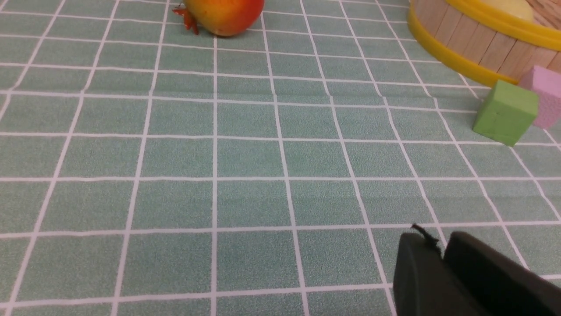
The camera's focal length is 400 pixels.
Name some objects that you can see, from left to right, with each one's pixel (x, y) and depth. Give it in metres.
1. wooden basket: [486, 44], 0.358 m
2. green block: [509, 110], 0.304 m

